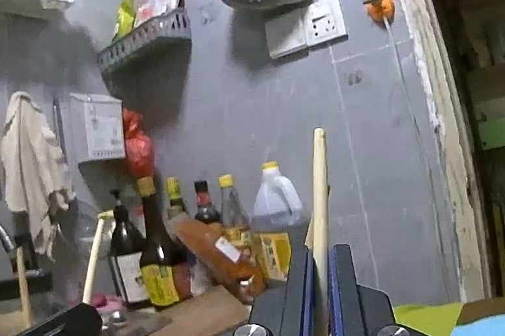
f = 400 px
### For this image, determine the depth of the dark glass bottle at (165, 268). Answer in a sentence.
That's 708 millimetres.

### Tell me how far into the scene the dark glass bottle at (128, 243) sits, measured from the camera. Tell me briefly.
Looks like 767 millimetres.

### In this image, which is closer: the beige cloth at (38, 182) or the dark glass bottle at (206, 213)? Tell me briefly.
The beige cloth, it seems.

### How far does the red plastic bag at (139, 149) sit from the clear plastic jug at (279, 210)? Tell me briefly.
Close to 406 millimetres.

